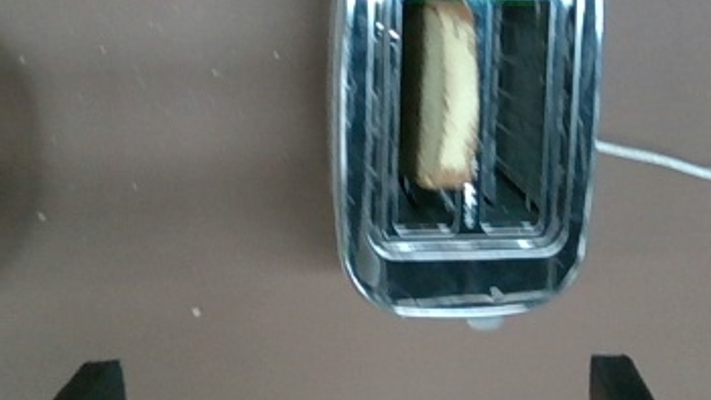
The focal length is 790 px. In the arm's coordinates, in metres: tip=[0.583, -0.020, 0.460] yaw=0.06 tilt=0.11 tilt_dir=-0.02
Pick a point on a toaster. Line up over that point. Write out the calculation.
Toaster: pixel (466, 114)
Where the gripper would land: (329, 128)
Gap right in the image: about 0.070 m
Gap up in the image: about 0.014 m
Image right, in the arm's axes = (cos(yaw), sin(yaw)) = (cos(0.06), sin(0.06)) = (0.998, 0.060)
Image up, in the arm's axes = (-sin(yaw), cos(yaw)) = (-0.060, 0.998)
Move = gap right * image right + gap up * image up = 0.070 * (0.998, 0.060) + 0.014 * (-0.060, 0.998) = (0.069, 0.018) m
Target = tip + move = (0.583, -0.020) + (0.069, 0.018) = (0.652, -0.002) m
Distance to move = sqrt(0.069^2 + 0.018^2) = 0.071 m
Lined up to begin with (within 0.02 m)? 0.071 >= 0.02, so no
